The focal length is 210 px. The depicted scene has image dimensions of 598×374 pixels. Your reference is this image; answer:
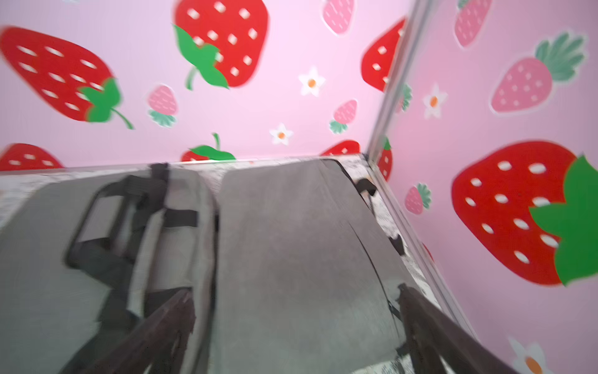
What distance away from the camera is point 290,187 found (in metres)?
0.450

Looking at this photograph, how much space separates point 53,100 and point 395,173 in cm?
77.4

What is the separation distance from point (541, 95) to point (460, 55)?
14.3 cm

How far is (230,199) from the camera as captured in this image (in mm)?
414

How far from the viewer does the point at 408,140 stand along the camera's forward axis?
0.495m

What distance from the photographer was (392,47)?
460 mm

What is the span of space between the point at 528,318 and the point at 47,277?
0.657m

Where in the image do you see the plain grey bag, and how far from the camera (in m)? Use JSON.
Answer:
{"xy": [291, 243], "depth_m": 0.348}

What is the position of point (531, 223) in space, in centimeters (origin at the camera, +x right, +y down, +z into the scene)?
(31.0, 4.7, 27.4)

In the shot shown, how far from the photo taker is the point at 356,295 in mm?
286

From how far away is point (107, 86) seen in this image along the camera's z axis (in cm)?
42.5

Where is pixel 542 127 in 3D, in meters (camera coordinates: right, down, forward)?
(0.306, -0.066, 0.259)

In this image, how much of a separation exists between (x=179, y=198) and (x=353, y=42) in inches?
18.31

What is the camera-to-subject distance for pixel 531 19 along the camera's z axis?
0.259 metres

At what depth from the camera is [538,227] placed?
10.53 inches

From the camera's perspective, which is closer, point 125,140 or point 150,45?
point 150,45

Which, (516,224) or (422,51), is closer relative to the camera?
(516,224)
